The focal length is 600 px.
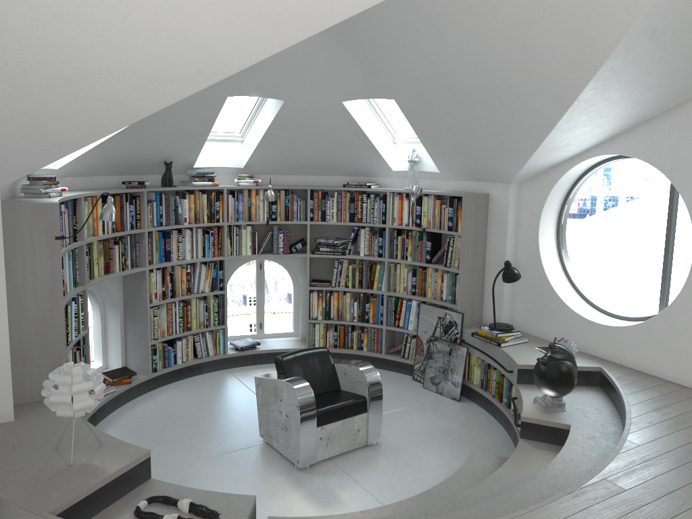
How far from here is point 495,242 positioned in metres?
6.08

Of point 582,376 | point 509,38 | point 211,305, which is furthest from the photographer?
point 211,305

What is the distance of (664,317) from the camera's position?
4.75 m

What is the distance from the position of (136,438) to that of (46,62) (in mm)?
3596

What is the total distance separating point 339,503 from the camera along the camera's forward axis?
4188 millimetres

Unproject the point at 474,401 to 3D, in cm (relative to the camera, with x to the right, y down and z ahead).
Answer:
(127, 159, 596)

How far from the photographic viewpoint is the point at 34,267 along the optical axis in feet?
13.1

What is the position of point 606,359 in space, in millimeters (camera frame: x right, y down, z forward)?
(2265, 1029, 5209)

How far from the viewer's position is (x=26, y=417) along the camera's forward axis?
3.87 m

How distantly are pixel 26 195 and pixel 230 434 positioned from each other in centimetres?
254

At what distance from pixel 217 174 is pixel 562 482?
4.74 meters

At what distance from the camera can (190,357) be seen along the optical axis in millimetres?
6481

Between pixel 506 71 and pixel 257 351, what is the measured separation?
4.23 m

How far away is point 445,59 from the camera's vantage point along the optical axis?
14.4ft

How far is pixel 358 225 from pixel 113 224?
102 inches

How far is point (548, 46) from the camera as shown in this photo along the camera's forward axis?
3.66 metres

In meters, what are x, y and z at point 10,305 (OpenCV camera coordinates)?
(-2.22, 0.42, 3.96)

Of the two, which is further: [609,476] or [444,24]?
[444,24]

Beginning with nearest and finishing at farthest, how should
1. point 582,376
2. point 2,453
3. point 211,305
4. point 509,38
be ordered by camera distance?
point 2,453
point 509,38
point 582,376
point 211,305

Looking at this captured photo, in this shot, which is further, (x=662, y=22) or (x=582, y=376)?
(x=582, y=376)

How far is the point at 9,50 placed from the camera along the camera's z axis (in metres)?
2.34

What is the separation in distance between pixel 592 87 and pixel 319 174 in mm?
3683
